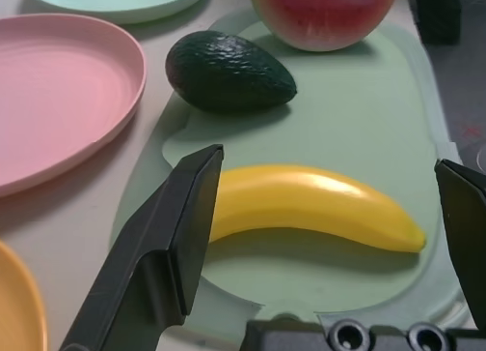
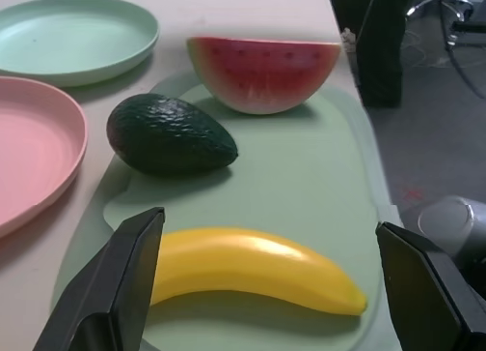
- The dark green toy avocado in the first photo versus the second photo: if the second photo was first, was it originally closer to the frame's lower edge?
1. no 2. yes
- 2
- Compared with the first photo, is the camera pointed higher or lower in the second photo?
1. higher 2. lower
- 1
